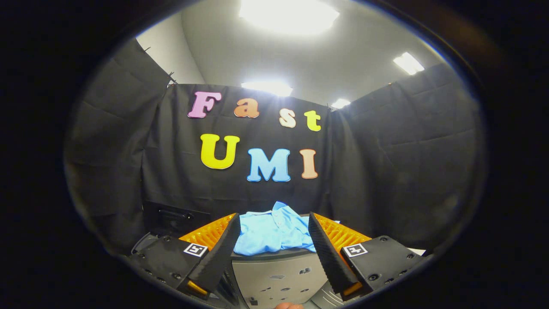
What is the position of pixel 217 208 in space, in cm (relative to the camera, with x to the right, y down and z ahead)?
(-46.2, 42.8, 95.3)

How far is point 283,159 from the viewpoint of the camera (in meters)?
1.195

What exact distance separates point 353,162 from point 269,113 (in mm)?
914

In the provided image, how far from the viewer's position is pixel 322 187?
1216mm

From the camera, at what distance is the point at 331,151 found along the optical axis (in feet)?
4.365

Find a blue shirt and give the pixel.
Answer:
(275, 232)

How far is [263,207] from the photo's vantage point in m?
1.063

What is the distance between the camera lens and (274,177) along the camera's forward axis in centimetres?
114.0

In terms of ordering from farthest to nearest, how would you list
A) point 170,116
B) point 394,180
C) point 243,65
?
1. point 243,65
2. point 170,116
3. point 394,180

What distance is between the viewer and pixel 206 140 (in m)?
1.038

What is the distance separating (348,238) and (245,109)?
131.0cm

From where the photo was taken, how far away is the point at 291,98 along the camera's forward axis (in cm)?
138.3

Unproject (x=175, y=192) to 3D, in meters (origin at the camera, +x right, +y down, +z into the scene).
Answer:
(-0.774, 0.282, 0.828)

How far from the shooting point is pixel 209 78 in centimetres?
193.9

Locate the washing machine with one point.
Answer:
[278, 275]

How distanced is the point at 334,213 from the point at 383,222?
1.575 ft

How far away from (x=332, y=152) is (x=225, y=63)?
224.4 centimetres

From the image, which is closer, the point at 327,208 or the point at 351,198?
the point at 351,198

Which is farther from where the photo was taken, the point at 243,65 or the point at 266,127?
the point at 243,65
